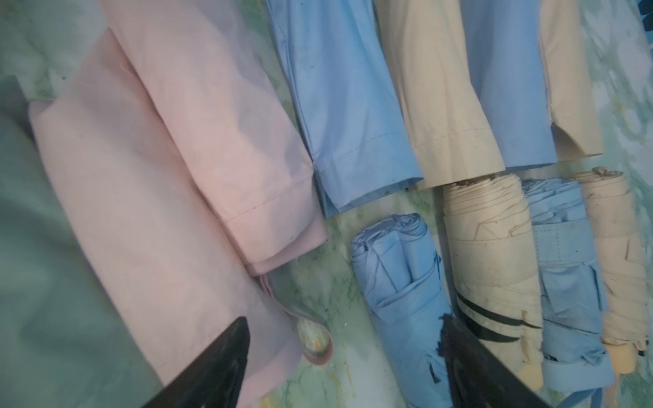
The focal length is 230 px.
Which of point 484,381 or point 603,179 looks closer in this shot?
point 484,381

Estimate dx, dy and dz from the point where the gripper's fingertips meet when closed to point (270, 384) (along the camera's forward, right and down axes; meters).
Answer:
(0.027, -0.036, 0.042)

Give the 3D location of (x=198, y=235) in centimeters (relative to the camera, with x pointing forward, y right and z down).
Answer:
(11.6, -7.1, 1.7)

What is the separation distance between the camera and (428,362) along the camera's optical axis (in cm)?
14.3

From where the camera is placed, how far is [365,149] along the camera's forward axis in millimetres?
130

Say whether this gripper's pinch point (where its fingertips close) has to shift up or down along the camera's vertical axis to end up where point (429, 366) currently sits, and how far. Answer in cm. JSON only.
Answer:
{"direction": "down", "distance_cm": 4.6}

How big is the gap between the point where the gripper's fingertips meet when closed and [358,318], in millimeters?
85

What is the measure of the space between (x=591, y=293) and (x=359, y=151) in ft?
0.716

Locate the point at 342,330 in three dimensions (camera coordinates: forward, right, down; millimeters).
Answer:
(168, 4, 89)

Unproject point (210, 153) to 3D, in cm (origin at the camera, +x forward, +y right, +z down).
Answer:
(11.9, -6.6, -2.3)

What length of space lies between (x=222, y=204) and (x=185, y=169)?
0.079ft

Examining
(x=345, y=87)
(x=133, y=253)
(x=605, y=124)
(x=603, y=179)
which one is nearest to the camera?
(x=133, y=253)

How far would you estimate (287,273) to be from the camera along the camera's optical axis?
16.0 centimetres

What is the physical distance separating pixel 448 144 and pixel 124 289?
193 mm

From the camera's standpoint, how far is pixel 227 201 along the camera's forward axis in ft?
0.399

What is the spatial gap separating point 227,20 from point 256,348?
161mm

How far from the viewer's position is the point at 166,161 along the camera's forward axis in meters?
0.112

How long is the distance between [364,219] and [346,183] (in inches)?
2.08

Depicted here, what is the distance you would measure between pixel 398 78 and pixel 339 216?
3.99 inches

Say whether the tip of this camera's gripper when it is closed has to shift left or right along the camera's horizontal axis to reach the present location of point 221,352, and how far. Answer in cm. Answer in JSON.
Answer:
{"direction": "left", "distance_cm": 3.9}

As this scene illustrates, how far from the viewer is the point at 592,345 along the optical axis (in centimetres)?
18.2

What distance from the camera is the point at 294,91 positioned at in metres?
0.143

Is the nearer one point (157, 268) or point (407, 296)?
point (157, 268)

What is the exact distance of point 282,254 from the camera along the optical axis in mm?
126

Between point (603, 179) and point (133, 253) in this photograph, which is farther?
point (603, 179)

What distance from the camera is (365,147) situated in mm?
130

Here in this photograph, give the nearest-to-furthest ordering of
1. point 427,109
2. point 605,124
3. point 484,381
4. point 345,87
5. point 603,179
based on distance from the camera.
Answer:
point 484,381 → point 345,87 → point 427,109 → point 603,179 → point 605,124
